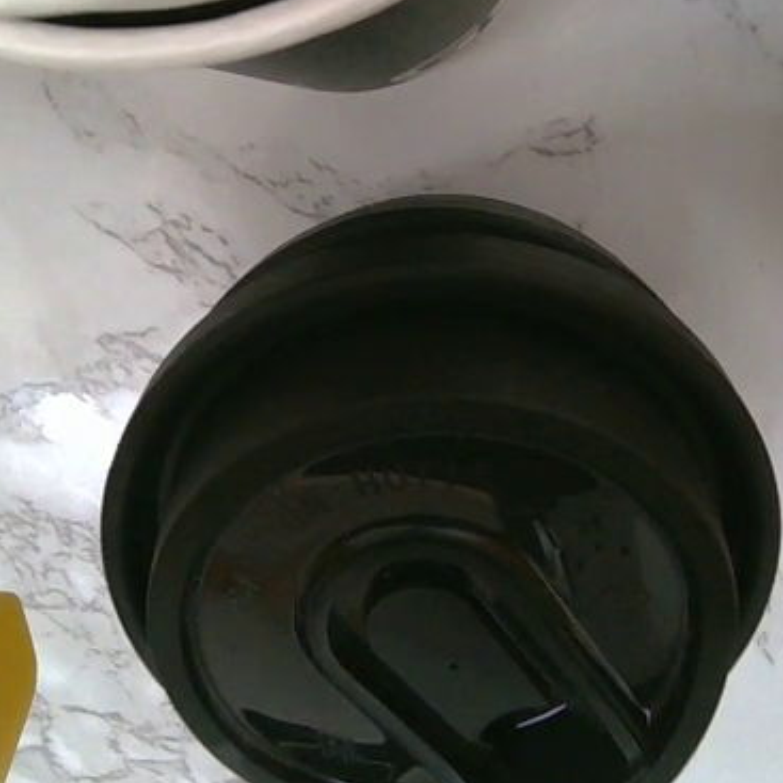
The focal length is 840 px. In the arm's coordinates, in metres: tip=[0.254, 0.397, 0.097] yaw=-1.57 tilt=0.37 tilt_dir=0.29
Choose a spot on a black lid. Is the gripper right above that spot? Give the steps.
Black lid: at (442, 498)
Going straight down, the gripper lands at: (416, 623)
Gap right in the picture ≈ 0.003 m
Gap up in the picture ≈ 0.016 m
Picture right, in the arm's axes = (cos(yaw), sin(yaw)) = (cos(-1.57), sin(-1.57)) = (0.001, -1.000)
Picture up, in the arm's axes = (-sin(yaw), cos(yaw)) = (1.000, 0.001)
Move = gap right × picture right + gap up × picture up = 0.003 × (0.001, -1.000) + 0.016 × (1.000, 0.001) = (0.016, -0.003) m
New position = tip + move = (0.254, 0.397) + (0.016, -0.003) = (0.270, 0.394) m
Length of the move = √(0.016² + (-0.003)²) = 0.016 m
Lined up (within 0.02 m)? 0.016 < 0.02, so yes
